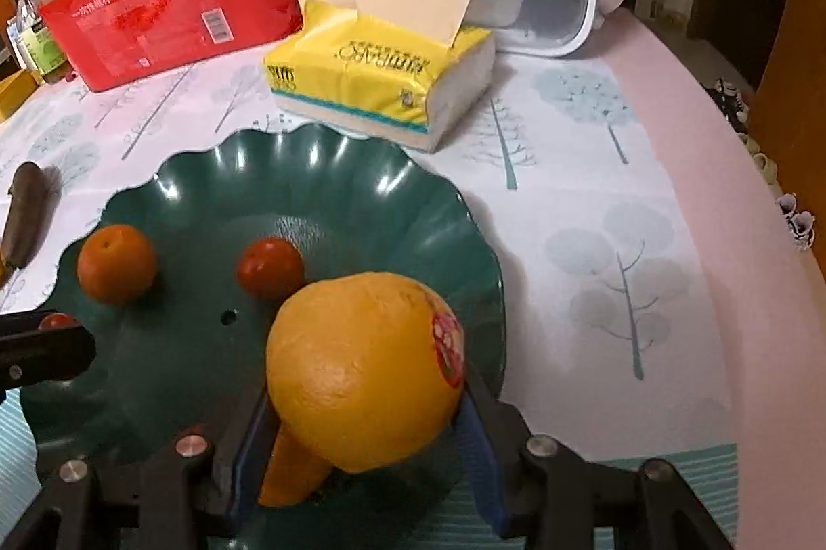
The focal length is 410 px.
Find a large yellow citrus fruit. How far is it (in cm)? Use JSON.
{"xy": [365, 356], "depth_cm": 8.6}
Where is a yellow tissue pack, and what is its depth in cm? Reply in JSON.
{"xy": [399, 75], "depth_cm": 21.3}
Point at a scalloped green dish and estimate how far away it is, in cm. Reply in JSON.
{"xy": [354, 203], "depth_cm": 21.1}
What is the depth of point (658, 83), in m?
0.271
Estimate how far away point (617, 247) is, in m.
0.186
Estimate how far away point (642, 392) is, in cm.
14.2
